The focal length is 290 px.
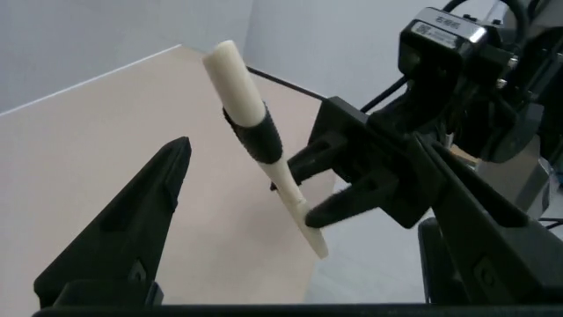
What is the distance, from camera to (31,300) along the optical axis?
1.089 ft

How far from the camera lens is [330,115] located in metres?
0.244

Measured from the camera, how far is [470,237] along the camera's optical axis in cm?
9.0

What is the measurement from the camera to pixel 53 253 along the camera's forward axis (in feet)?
1.218

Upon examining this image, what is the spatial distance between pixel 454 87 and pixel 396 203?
92 millimetres

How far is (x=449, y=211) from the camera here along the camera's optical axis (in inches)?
3.97

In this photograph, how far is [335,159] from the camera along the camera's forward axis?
0.774ft

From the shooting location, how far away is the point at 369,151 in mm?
226

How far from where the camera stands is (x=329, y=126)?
0.247 meters

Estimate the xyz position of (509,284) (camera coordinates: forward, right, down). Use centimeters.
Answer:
(7.4, 5.9, 3.2)

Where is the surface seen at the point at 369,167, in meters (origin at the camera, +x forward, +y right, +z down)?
(0.230, 0.070, 0.006)

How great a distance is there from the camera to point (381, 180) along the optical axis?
0.658 ft

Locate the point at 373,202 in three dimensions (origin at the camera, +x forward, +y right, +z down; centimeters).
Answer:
(19.7, 6.3, 2.9)

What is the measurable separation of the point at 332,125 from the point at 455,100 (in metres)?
0.091
